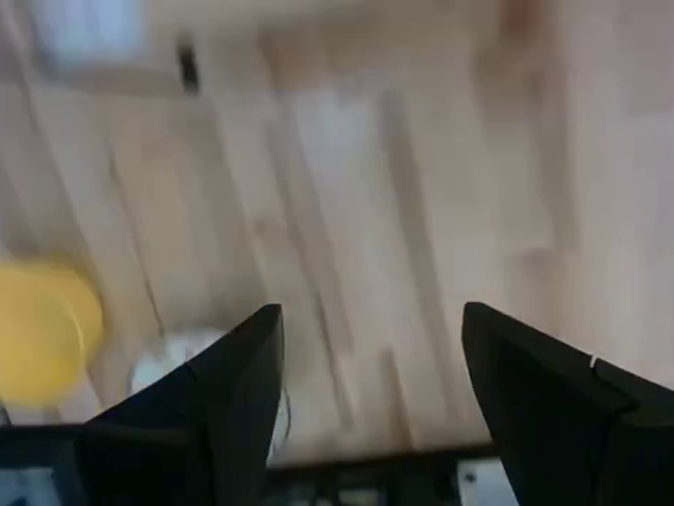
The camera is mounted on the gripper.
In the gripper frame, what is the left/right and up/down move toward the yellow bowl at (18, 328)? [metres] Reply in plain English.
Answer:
To line the gripper up with the yellow bowl at (18, 328) in its own frame, it should move 0.27 metres left and 0.13 metres down.
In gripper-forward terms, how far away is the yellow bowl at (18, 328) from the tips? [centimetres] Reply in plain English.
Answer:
The forward offset of the yellow bowl at (18, 328) from the gripper's fingertips along the gripper's pointing direction is 23 centimetres.
